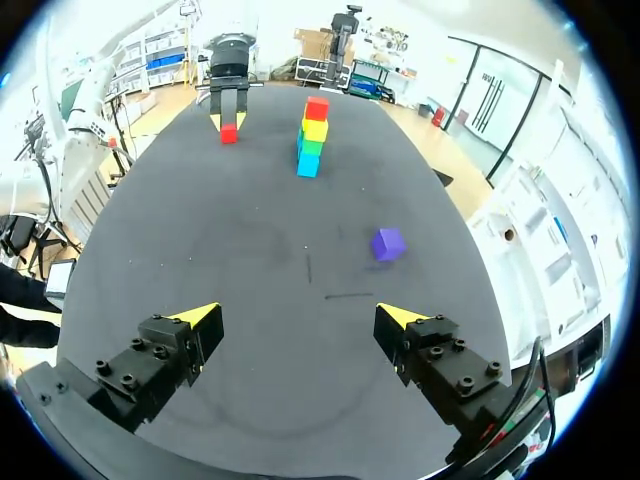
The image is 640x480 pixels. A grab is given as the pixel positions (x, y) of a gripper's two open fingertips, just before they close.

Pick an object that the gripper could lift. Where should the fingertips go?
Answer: [[376, 224], [398, 273]]

